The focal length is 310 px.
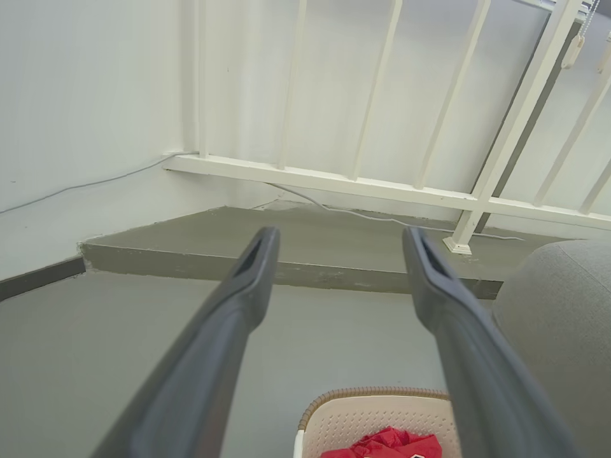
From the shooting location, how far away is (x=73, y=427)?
18.80 inches

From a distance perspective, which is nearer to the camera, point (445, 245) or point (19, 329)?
point (19, 329)

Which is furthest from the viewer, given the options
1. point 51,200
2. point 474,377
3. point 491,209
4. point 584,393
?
point 491,209

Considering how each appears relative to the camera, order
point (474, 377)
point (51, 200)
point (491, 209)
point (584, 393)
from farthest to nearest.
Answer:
point (491, 209) → point (51, 200) → point (584, 393) → point (474, 377)

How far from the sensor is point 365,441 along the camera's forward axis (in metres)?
0.476

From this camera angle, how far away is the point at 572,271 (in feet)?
1.675

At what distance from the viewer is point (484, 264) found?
902 millimetres

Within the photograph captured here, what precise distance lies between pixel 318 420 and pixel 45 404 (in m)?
0.428

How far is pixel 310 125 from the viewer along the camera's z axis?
0.976 metres

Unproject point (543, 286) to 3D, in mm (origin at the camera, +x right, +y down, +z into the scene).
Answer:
(449, 110, 549)

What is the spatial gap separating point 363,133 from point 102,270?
2.284 ft

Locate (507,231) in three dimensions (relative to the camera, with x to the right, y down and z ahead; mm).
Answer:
(769, 9, 1121)

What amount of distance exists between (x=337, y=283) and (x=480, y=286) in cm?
41.5

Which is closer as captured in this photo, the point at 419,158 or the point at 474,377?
the point at 474,377

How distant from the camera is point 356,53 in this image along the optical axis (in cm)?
86.5

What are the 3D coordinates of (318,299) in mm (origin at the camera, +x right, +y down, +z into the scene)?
(33, 174, 779)

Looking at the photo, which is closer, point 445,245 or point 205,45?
point 205,45

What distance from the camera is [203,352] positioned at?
6.6cm

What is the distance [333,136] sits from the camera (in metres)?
0.997

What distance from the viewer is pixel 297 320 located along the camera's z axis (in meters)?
0.716

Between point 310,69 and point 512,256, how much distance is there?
34.30 inches

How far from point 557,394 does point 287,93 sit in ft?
2.564

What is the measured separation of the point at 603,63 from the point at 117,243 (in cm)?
129.6
